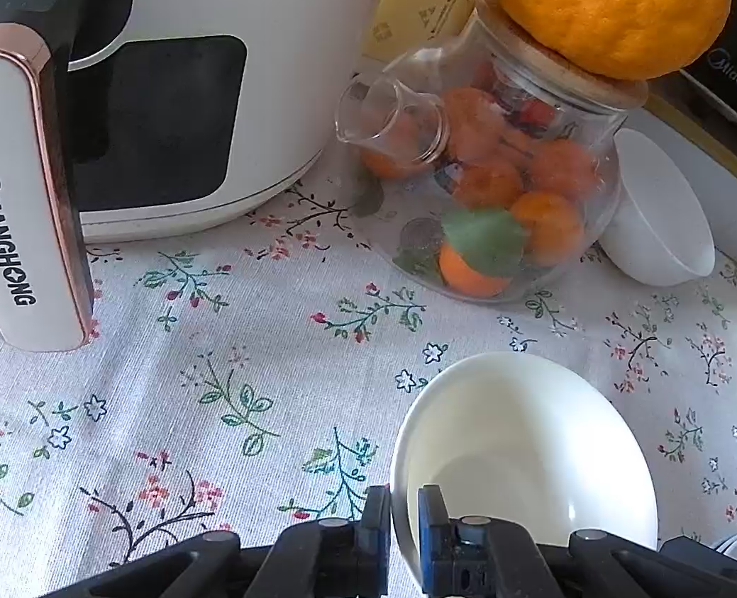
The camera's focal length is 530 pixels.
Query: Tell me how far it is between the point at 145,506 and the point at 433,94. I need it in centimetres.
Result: 18.6
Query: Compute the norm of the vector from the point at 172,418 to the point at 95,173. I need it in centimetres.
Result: 9.4
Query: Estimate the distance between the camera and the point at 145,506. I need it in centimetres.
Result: 16.1
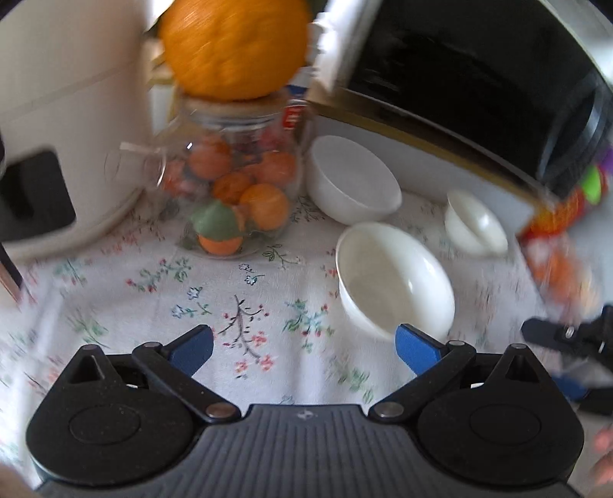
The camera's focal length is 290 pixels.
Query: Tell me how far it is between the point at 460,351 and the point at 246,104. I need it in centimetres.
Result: 17.0
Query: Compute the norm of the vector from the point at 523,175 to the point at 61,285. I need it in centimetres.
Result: 56.1
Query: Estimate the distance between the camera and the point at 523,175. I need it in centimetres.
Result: 31.7
